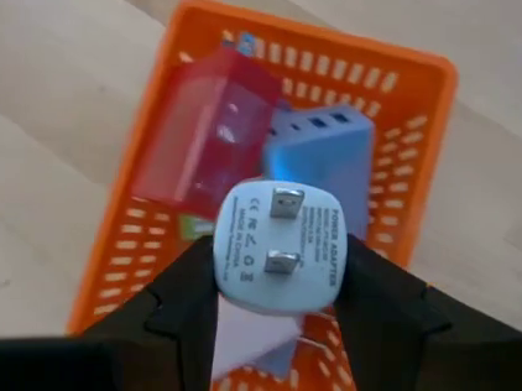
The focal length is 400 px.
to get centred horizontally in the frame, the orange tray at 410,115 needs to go left.
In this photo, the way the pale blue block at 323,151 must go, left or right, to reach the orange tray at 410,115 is right.
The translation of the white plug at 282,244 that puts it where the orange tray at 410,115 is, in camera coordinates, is 6.3 cm to the right, 4.3 cm up and 8.0 cm forward.
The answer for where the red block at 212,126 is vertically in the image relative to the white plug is up.
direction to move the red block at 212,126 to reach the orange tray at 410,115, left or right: right
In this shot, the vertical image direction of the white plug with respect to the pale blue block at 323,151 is down.
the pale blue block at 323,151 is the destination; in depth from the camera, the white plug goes farther
